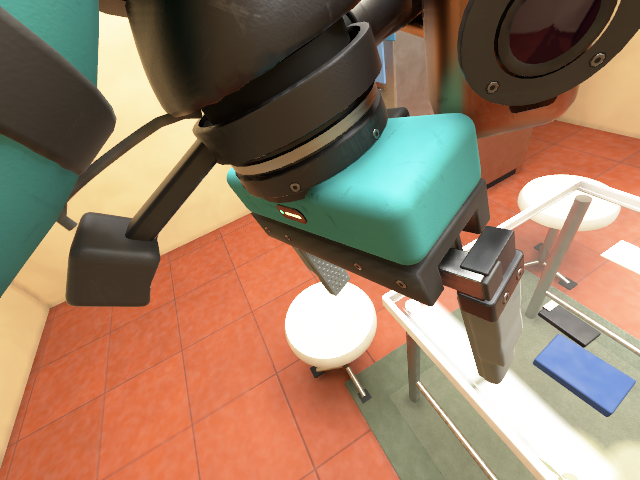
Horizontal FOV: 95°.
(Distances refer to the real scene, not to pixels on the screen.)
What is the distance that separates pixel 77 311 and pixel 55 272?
1.079 ft

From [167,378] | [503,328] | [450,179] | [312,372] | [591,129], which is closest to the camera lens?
[450,179]

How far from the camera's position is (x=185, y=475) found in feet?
4.141

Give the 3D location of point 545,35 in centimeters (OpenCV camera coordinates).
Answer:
(5.5, -5.0, 7.1)

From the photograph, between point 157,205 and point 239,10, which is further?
point 157,205

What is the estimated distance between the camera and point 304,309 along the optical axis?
116.6 cm

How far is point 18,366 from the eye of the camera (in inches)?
71.46

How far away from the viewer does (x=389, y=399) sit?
1.289m

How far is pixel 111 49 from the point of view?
1.682 m

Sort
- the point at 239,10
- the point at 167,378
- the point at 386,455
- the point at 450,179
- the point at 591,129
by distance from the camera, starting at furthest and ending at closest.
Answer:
the point at 591,129 → the point at 167,378 → the point at 386,455 → the point at 450,179 → the point at 239,10

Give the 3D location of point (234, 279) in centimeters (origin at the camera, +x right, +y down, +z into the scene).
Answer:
(-60.3, 27.9, 207.2)

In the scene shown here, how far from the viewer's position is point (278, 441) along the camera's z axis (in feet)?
4.193

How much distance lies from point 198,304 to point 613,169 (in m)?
2.997

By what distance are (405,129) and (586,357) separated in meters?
0.751

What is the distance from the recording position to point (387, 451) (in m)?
1.157

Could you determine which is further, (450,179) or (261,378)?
(261,378)

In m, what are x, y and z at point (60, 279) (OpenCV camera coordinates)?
(-1.959, 0.298, 2.215)

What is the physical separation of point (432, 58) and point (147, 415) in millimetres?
1922

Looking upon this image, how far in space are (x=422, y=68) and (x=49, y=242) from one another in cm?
259.4

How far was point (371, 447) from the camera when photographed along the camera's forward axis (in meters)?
1.189

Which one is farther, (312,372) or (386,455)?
(312,372)

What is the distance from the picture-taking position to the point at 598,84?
7.458 ft

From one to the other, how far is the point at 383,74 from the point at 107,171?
1.873 meters
